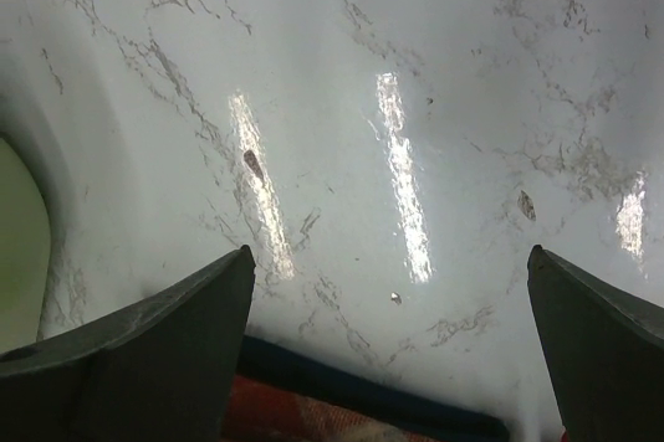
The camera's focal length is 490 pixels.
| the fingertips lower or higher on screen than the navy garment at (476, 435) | Higher. |
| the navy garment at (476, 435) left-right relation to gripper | Right. |
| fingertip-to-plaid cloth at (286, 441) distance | 14.5 centimetres. |
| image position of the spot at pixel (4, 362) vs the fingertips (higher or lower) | Lower. |
